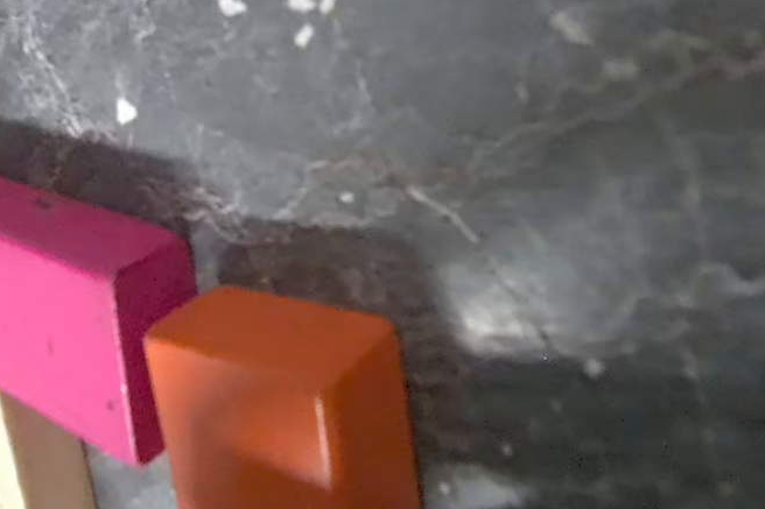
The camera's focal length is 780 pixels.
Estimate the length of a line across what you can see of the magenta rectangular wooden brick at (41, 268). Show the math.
True span ~ 3.2 cm
Endpoints: (2, 391), (64, 198)
Apparent span = sqrt((64 - 2)**2 + (391 - 198)**2) = 203 px
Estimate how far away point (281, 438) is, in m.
0.09
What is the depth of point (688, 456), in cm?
7.6
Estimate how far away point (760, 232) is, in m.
0.07
